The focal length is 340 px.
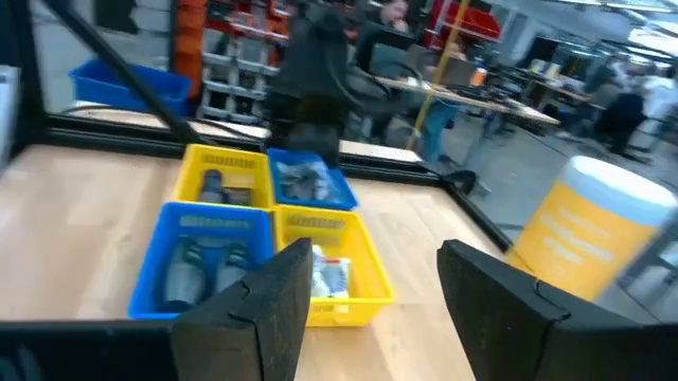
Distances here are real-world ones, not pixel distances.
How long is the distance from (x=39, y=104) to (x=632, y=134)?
575.8 cm

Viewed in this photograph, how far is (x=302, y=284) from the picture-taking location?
9.0 cm

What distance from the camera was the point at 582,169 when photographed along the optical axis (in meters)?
0.372

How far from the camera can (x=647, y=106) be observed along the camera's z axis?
13.974 ft

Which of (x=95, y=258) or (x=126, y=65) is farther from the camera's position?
(x=126, y=65)

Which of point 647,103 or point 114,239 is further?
point 647,103

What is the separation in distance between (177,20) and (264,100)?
1927 mm

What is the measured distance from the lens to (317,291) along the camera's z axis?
1.150 feet

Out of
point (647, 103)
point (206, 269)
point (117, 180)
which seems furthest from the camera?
point (647, 103)

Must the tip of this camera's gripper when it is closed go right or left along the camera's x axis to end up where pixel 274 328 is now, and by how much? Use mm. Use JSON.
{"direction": "left", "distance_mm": 23}

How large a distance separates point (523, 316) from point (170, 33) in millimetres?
2457

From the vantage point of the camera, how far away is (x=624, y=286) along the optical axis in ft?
7.136

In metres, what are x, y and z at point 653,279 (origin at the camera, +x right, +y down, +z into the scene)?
(2.125, 0.595, 2.315)

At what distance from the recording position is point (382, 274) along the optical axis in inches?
14.29

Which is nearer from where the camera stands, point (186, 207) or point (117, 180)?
point (186, 207)

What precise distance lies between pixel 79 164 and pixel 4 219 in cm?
13.3

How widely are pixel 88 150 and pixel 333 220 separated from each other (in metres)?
0.382

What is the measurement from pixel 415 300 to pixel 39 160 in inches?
20.78

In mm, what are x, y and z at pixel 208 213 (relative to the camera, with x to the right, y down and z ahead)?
(-146, 23, 380)

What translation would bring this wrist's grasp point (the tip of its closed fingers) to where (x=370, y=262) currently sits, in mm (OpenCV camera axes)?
(24, 62, 282)

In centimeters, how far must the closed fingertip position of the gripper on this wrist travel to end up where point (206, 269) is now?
28.2

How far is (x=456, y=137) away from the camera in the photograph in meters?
3.622

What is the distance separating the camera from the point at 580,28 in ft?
14.206

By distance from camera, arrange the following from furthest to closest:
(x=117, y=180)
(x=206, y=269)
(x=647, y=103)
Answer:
1. (x=647, y=103)
2. (x=117, y=180)
3. (x=206, y=269)

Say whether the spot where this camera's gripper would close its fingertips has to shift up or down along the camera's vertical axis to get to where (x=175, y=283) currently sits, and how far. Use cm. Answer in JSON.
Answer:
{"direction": "down", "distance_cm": 6.1}

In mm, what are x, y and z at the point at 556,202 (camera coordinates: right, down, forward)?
(248, 12, 391)

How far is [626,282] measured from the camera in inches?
87.00
